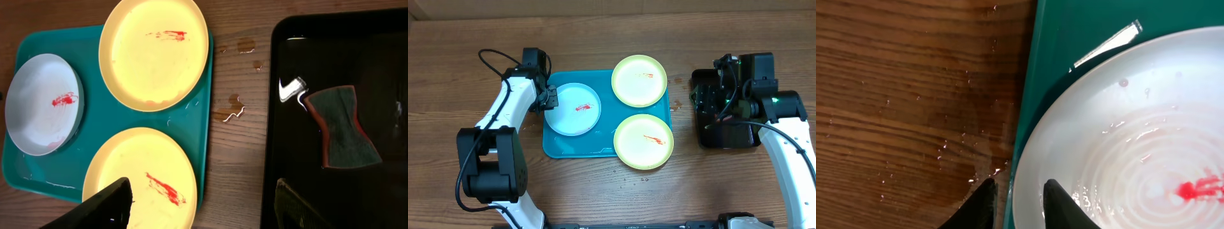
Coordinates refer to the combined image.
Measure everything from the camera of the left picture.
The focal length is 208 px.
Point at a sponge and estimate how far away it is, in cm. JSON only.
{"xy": [342, 127], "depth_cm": 22.2}
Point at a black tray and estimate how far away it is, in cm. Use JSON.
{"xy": [383, 184], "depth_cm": 23.0}
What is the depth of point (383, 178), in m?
0.230
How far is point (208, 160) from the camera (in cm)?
29.4
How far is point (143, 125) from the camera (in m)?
0.328
